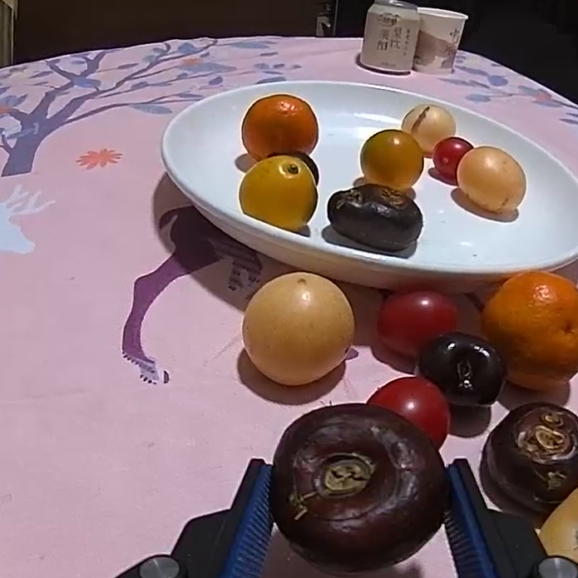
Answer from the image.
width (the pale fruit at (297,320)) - 1.6 inches
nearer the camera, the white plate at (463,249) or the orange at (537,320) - the orange
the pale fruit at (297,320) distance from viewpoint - 6.8 inches
